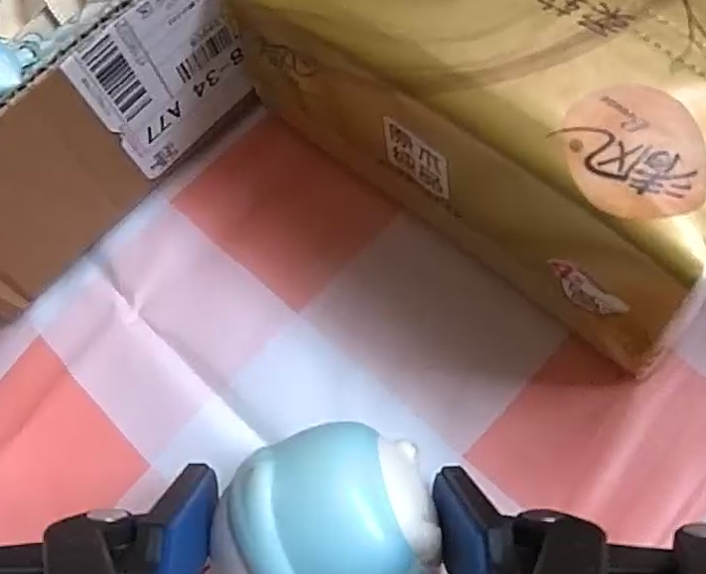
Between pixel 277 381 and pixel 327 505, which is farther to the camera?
pixel 277 381

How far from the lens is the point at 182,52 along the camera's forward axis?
0.184 meters

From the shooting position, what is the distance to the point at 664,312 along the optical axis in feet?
0.440

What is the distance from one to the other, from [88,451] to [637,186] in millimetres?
152

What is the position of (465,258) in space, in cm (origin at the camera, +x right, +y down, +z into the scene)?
(2.9, -0.7, 19.3)

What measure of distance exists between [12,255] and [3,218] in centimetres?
1.4

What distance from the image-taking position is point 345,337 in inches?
7.50

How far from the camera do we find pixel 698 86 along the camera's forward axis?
0.445 ft

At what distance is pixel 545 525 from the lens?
104 millimetres

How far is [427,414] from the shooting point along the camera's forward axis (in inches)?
7.05

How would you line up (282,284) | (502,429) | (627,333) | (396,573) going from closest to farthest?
(396,573) → (627,333) → (502,429) → (282,284)

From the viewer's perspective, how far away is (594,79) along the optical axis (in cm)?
13.9

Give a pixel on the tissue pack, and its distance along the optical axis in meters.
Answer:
[542,66], 0.142 meters

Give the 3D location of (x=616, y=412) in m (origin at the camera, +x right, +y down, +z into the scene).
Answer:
(0.065, 0.030, 0.172)

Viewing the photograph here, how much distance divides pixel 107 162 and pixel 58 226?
0.023m

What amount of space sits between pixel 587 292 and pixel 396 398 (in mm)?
56

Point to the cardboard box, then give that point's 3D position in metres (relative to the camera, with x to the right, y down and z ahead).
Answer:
[17,176], at (-0.083, -0.028, 0.168)

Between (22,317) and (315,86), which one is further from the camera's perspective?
(22,317)

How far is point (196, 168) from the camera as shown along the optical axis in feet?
0.721
